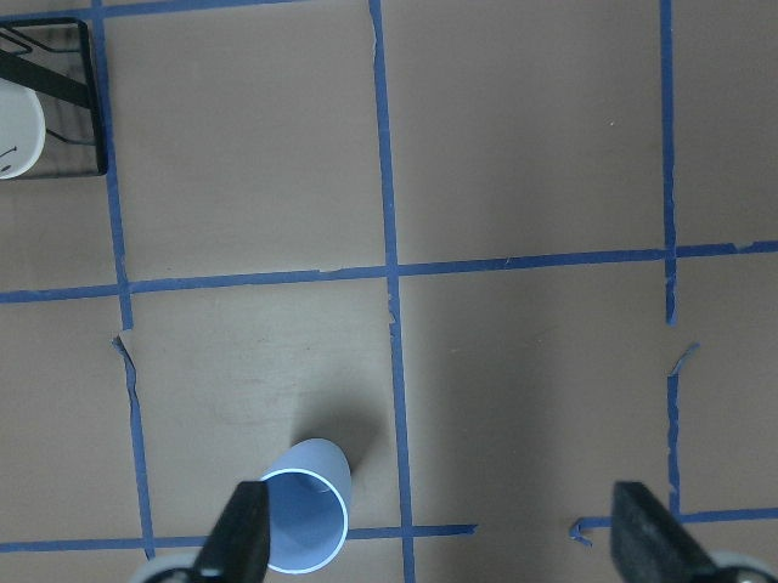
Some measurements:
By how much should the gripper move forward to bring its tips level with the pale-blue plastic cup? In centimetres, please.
27.2cm.

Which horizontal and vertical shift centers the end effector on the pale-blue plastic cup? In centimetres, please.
9.0cm left, then 17.5cm down.

